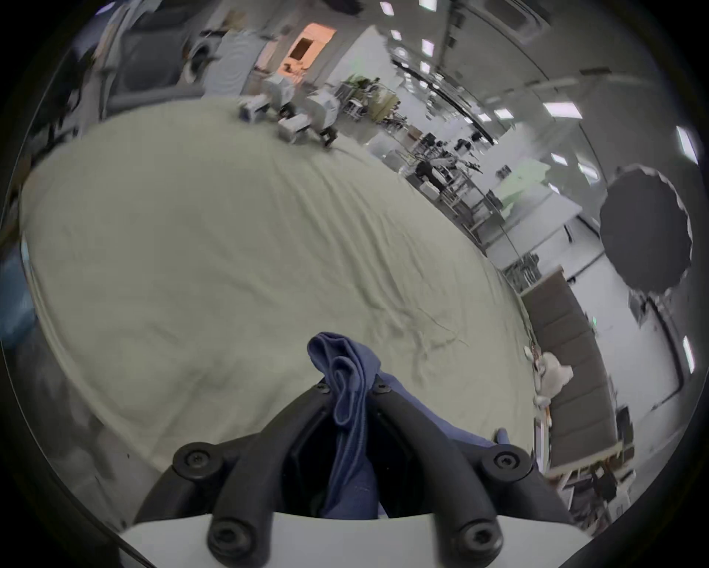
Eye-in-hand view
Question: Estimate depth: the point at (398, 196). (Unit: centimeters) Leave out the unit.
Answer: 73.7

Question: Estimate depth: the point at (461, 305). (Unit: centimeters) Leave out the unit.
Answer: 53.1

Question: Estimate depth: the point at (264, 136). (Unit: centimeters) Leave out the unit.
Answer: 47.8

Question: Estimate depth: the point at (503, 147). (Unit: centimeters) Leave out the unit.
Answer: 378.8

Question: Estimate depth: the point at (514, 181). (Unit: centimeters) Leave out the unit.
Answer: 296.1

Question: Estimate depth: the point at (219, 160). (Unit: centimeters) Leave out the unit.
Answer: 32.9

